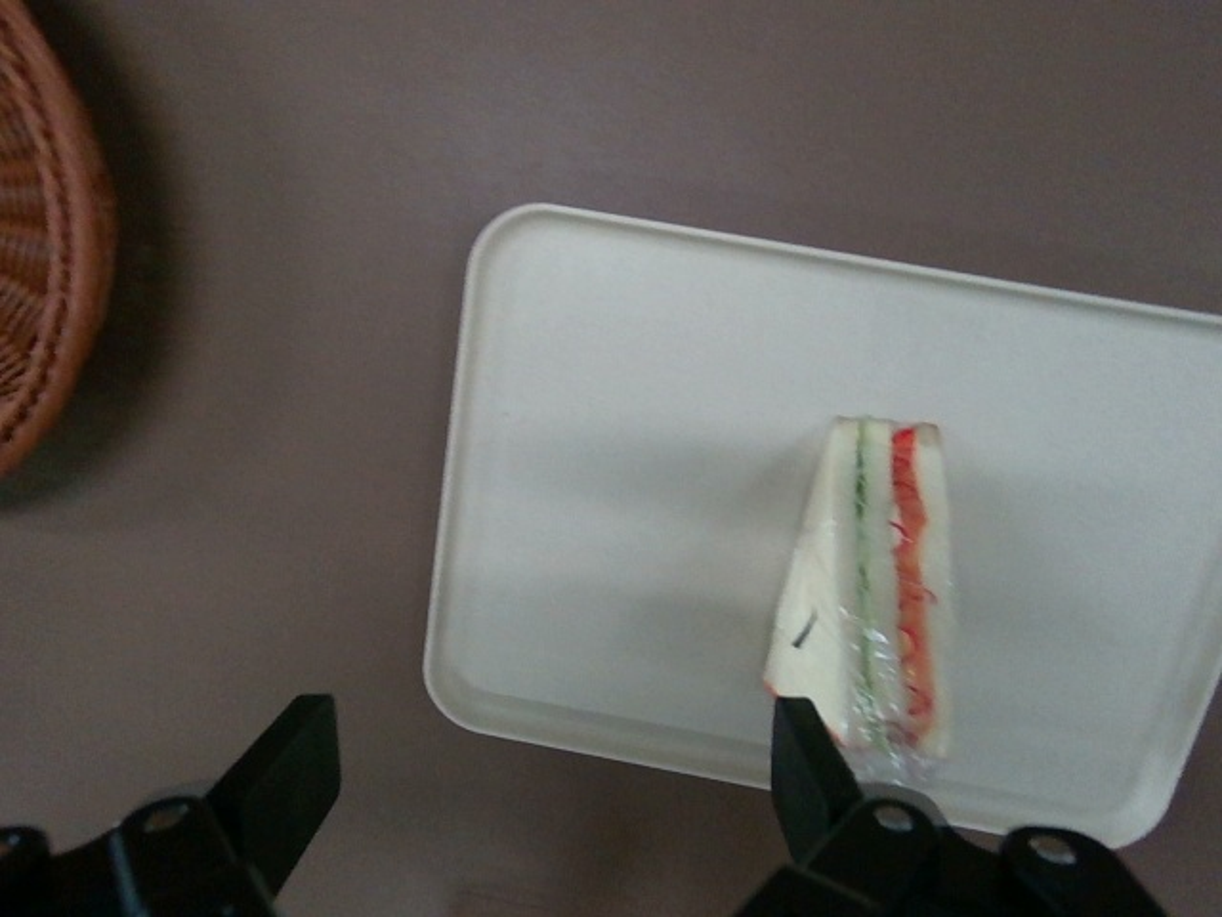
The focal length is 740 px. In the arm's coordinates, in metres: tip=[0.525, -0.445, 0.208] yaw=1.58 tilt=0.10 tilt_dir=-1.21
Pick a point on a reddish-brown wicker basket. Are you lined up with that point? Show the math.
Reddish-brown wicker basket: pixel (58, 205)
Going straight down, the gripper lands at: (629, 493)
Error right in the image: about -0.225 m
Error up in the image: about 0.132 m
Image right, in the arm's axes = (cos(yaw), sin(yaw)) = (cos(1.58), sin(1.58)) = (-0.009, 1.000)
Image up, in the arm's axes = (-sin(yaw), cos(yaw)) = (-1.000, -0.009)
Move = error right * image right + error up * image up = -0.225 * (-0.009, 1.000) + 0.132 * (-1.000, -0.009) = (-0.130, -0.226) m
New position = tip + move = (0.525, -0.445) + (-0.130, -0.226) = (0.395, -0.671) m
Distance to move = sqrt((-0.130)^2 + (-0.226)^2) = 0.261 m
Lined up (within 0.02 m)? 0.261 >= 0.02, so no
